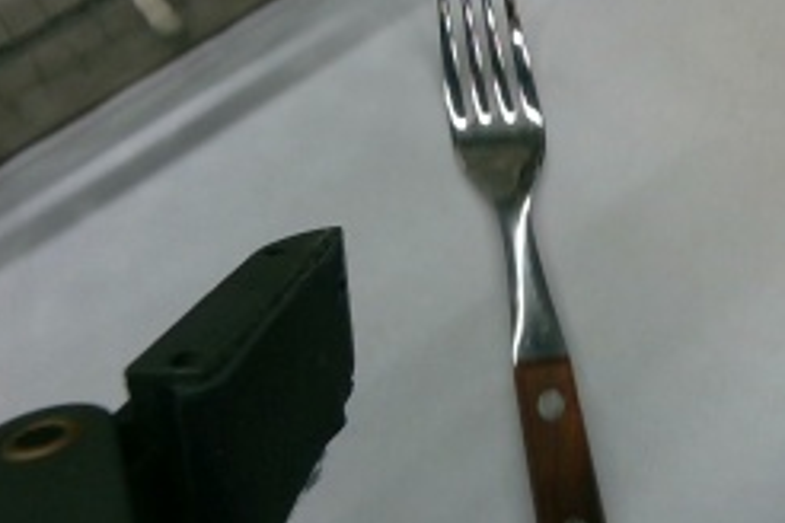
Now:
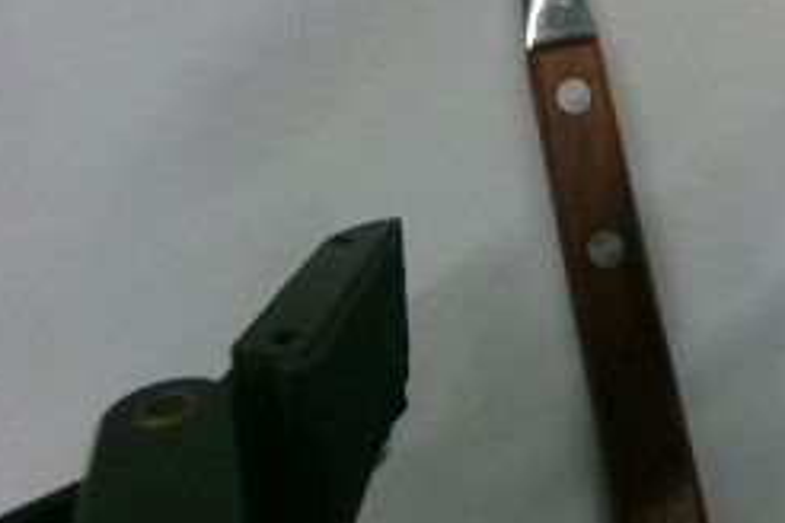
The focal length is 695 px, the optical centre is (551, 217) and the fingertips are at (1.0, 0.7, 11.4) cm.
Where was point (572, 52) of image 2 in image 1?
[550, 368]
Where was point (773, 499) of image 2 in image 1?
out of view
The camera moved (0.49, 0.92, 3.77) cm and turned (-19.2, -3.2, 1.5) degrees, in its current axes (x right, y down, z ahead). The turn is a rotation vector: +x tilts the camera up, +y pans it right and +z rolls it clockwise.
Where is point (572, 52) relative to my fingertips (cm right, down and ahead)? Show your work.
Match in image 1: (550, 368)
Lens distortion: small
With the camera's turn undone = (550, 368) rotated by (19.2, 3.2, -1.5) degrees = (590, 132)
Disparity in y = 132 - 52 = 80 px
Pixels from centre = 132 - 217 = -85 px
Depth = (focal length * move down - pixels from centre * move ahead) / disparity = (695 * 0.92 - (-85) * 3.77) / 80 = (639.4 - (-320.45)) / 80 = 959.85 / 80 = 12.0 cm
Right of the camera = (x - centre x) * depth / focal length = (572 - 551) * 12.0 / 695 = 0.4 cm
Down from the camera = (y - centre y) * depth / focal length = (52 - 217) * 12.0 / 695 = -2.8 cm
From the fingertips = (right, down, depth) - fingertips = (0.4, -2.8, 12.0) - (1.0, 0.7, 11.4) = (-0.6, -3.5, 0.6) cm
Between the fingers? no
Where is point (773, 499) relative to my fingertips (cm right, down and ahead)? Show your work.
Match in image 1: out of view, so can't triangulate
Depth by eye ≈ 12.5 cm
Right of the camera = (x - centre x) * depth / focal length = (773 - 551) * 12.5 / 695 = 4.0 cm
Down from the camera = (y - centre y) * depth / focal length = (499 - 217) * 12.5 / 695 = 5.1 cm
From the fingertips = (right, down, depth) - fingertips = (4.0, 5.1, 12.5) - (1.0, 0.7, 11.4) = (3.0, 4.4, 1.1) cm
Between the fingers? no
